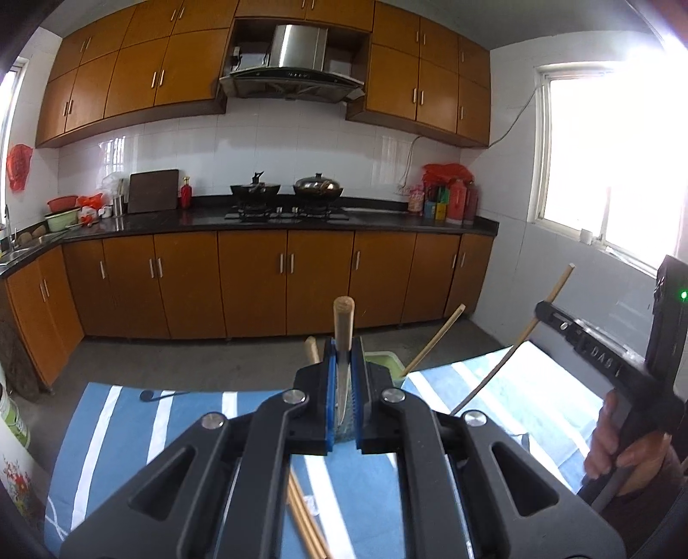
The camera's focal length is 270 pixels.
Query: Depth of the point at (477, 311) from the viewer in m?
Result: Estimated at 2.05 m.
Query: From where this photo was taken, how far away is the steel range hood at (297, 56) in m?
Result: About 1.19 m from the camera.
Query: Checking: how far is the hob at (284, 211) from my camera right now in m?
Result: Its depth is about 1.54 m.
